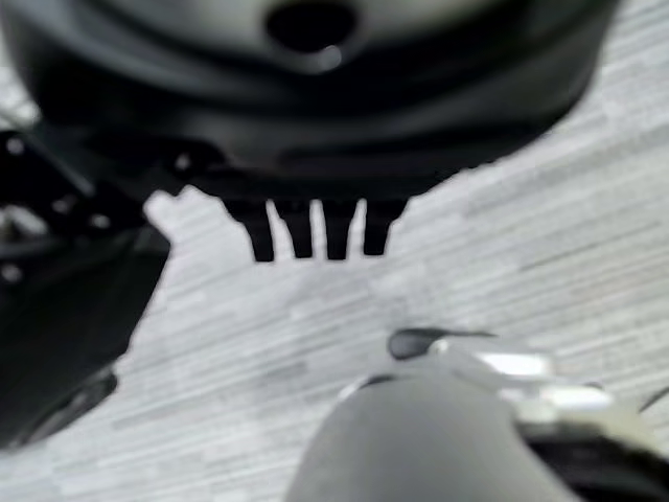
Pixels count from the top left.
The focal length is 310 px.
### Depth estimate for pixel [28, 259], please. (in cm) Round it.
Around 7 centimeters.

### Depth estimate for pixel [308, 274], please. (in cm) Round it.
Around 65 centimeters.

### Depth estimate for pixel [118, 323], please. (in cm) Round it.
Around 10 centimeters.

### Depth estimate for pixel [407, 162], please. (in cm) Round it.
Around 6 centimeters.

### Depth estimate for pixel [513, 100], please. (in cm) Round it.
Around 5 centimeters.

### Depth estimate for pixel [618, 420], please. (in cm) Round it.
Around 15 centimeters.

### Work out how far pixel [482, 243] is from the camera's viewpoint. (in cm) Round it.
Close to 58 centimeters.

